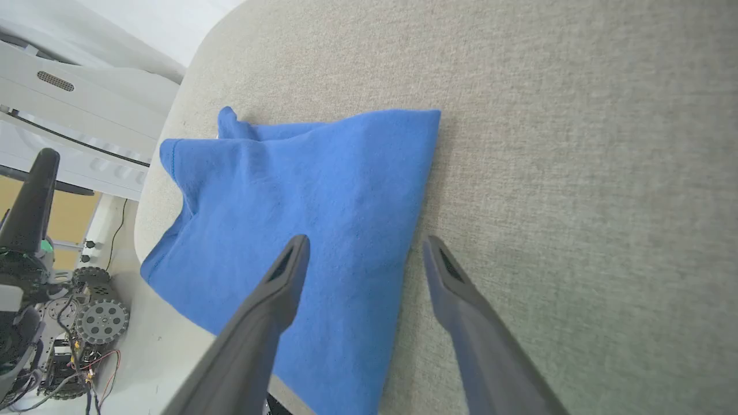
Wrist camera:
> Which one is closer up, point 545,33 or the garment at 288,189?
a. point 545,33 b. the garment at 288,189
a. point 545,33
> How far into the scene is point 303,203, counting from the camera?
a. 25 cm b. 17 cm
b. 17 cm
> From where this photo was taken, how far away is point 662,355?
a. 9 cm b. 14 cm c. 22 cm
a. 9 cm
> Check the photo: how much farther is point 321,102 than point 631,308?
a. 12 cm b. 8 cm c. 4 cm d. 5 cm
a. 12 cm
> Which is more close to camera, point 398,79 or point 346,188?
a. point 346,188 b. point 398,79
a. point 346,188
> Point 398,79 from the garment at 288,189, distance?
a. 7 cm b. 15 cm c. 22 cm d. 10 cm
d. 10 cm
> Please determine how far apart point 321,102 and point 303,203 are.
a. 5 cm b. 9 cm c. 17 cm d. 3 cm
b. 9 cm
